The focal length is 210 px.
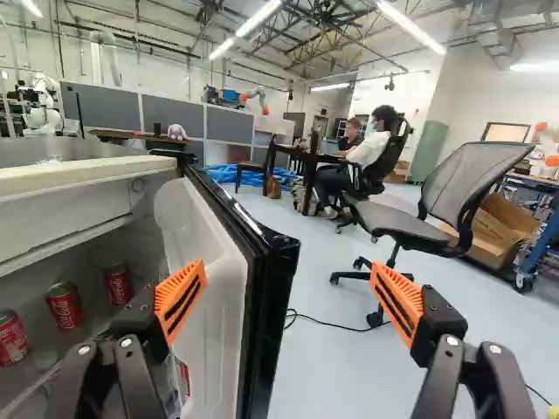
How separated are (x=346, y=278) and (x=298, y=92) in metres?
7.536

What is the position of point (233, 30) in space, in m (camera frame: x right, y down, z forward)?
(-1.536, -5.300, 5.773)

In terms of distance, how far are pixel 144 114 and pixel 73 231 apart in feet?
10.833

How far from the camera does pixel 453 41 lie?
15.768ft

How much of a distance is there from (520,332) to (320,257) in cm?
135.3

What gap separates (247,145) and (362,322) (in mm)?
3593

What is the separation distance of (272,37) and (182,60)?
8.922 feet

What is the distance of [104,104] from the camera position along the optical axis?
256.3 cm

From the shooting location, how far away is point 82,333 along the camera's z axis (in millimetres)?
486

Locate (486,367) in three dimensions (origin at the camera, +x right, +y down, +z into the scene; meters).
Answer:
(0.093, 0.070, 0.094)

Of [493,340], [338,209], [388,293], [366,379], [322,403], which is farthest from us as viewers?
[338,209]

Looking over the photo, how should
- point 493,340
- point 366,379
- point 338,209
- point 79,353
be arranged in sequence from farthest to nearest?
point 338,209, point 493,340, point 366,379, point 79,353

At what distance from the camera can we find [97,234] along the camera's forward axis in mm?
447

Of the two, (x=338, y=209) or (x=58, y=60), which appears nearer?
(x=338, y=209)

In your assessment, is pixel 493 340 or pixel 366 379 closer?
pixel 366 379

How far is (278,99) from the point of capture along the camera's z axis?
726.4 cm

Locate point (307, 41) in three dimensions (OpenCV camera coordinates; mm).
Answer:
(562, -5298, 6172)

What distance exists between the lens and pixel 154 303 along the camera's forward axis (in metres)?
0.124

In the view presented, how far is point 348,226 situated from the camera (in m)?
2.564

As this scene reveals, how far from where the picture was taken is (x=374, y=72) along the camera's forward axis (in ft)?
20.550

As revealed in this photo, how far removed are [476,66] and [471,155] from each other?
6.517m

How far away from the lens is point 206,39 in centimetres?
598.6

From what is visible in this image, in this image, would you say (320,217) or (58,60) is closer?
(320,217)
